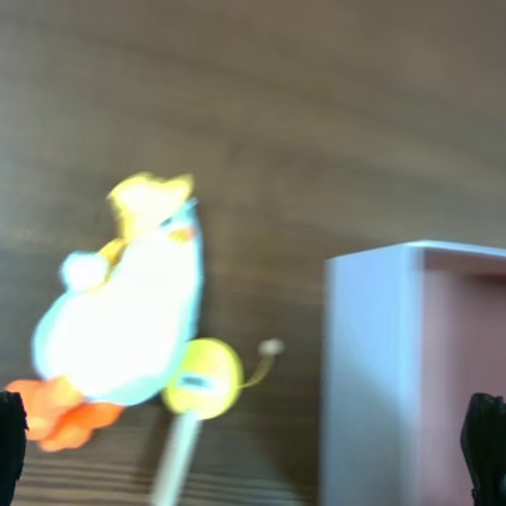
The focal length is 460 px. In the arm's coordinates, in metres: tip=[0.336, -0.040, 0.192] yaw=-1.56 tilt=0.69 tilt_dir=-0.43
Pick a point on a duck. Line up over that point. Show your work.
Duck: at (115, 329)
Going straight down, the gripper lands at: (151, 363)
Gap right in the image ≈ -0.018 m
Gap up in the image ≈ 0.016 m
Image right, in the arm's axes = (cos(yaw), sin(yaw)) = (cos(-1.56), sin(-1.56)) = (0.011, -1.000)
Image up, in the arm's axes = (-sin(yaw), cos(yaw)) = (1.000, 0.011)
Move = gap right * image right + gap up * image up = -0.018 * (0.011, -1.000) + 0.016 * (1.000, 0.011) = (0.016, 0.018) m
Target = tip + move = (0.336, -0.040) + (0.016, 0.018) = (0.352, -0.022) m
Length of the move = sqrt(0.016^2 + 0.018^2) = 0.024 m
Lined up before moving (within 0.02 m)? 0.024 >= 0.02, so no
